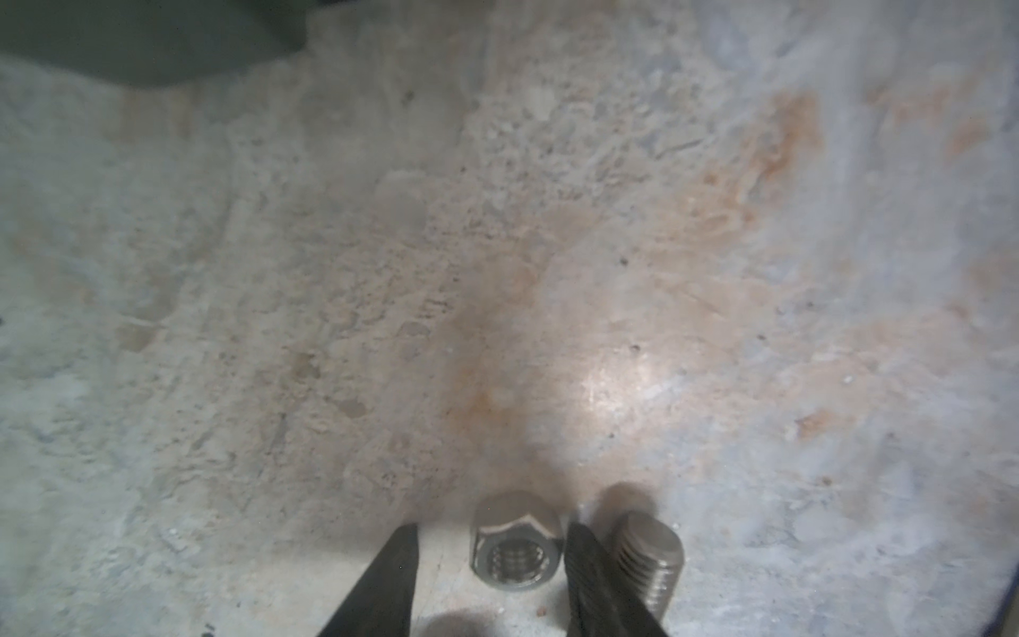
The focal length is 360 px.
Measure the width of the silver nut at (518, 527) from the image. 2.3 cm.
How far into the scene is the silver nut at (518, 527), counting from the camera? 8.9 cm.
